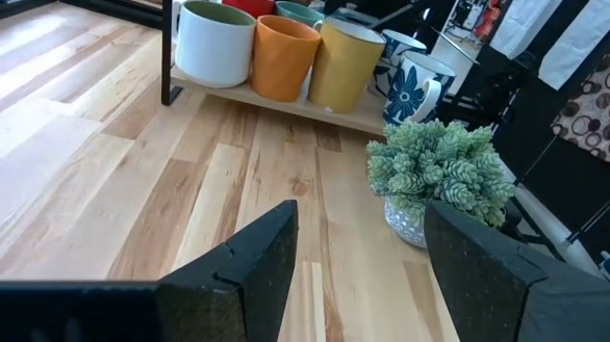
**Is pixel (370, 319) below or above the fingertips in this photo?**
below

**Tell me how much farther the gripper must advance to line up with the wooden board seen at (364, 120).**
42.0 cm

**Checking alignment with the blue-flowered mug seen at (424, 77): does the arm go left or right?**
right

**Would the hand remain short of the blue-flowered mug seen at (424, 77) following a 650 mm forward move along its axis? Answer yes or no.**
no

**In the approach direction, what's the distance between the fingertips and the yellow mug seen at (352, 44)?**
36.9 cm

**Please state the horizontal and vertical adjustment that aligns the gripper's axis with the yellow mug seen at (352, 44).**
1.1 cm right, then 4.5 cm up

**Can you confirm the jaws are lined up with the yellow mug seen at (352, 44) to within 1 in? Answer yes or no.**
no

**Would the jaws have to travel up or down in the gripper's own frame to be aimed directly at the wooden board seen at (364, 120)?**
down

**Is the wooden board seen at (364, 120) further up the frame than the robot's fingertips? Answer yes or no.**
yes

